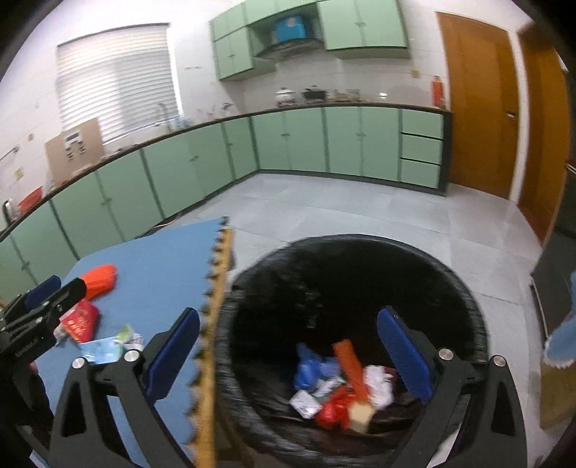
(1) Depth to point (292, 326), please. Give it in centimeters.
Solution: The depth is 33.0 centimeters.
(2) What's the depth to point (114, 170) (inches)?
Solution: Around 47.3 inches.
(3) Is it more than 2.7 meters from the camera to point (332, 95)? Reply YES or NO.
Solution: NO.
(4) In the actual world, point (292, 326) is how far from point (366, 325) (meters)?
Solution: They're about 0.148 meters apart.
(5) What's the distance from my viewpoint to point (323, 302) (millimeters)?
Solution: I'd estimate 359 millimeters.
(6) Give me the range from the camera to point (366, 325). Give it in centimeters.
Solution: About 37.4 centimeters.
